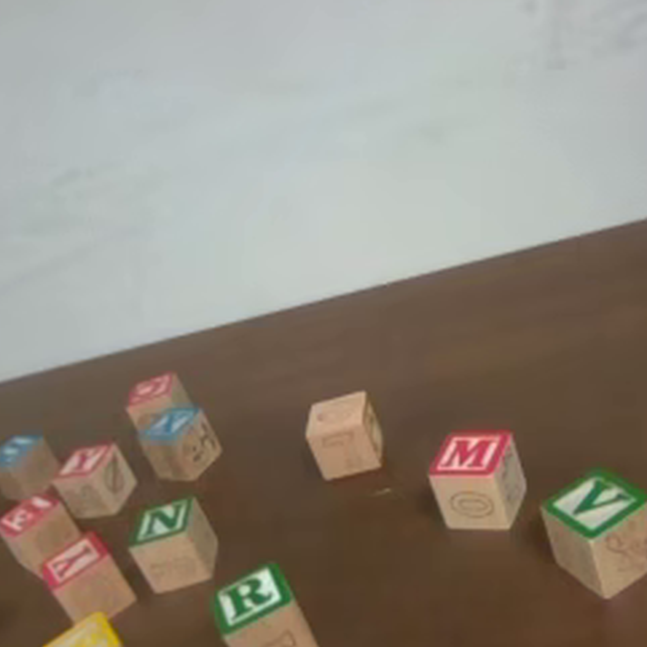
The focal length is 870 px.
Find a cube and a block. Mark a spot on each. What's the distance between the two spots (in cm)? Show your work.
Cube: at (479, 471), depth: about 36.4 cm
Block: at (602, 530), depth: about 30.9 cm
Gap in the image plane: about 3.8 cm
Depth gap = 36.4 - 30.9 = 5.5 cm
Distance = sqrt(gap in the image plane^2 + depth gap^2) = sqrt(3.8^2 + 5.5^2) = 6.7 cm
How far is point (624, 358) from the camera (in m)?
0.45
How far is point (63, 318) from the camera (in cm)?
71.1
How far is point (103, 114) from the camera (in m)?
0.61
